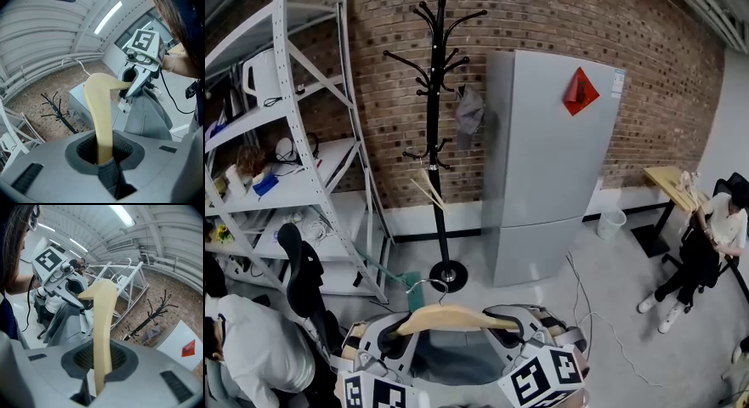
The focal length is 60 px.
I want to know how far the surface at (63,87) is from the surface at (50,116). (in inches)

29.3 inches

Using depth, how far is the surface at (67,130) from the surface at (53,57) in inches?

79.2 inches

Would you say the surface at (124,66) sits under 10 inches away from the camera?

Yes

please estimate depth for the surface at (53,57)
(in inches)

48.0 inches

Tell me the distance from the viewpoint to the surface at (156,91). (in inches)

48.2 inches

